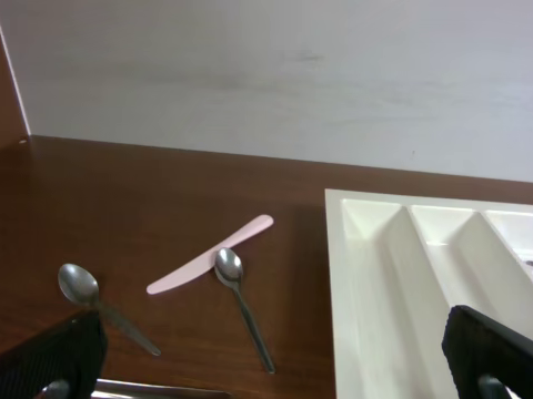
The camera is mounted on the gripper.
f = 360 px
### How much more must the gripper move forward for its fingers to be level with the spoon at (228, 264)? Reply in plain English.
The forward distance from the fingertips along the gripper's pointing direction to the spoon at (228, 264) is 21.5 centimeters.

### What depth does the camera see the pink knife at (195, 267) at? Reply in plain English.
The pink knife at (195, 267) sits 36.7 centimeters from the camera.

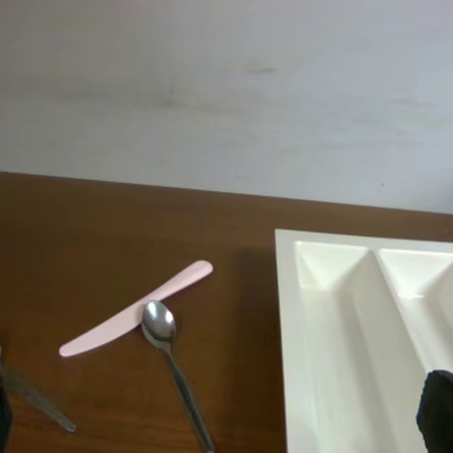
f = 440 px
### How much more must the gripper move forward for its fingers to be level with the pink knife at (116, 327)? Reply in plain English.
The forward distance from the fingertips along the gripper's pointing direction to the pink knife at (116, 327) is 22.5 centimeters.

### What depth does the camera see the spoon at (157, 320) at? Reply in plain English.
The spoon at (157, 320) sits 35.0 centimeters from the camera.

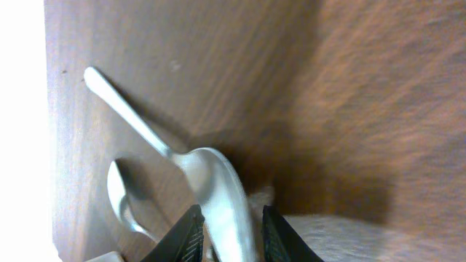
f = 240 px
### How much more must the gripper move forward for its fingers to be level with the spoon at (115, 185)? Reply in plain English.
The forward distance from the fingertips along the gripper's pointing direction to the spoon at (115, 185) is 7.8 centimeters.

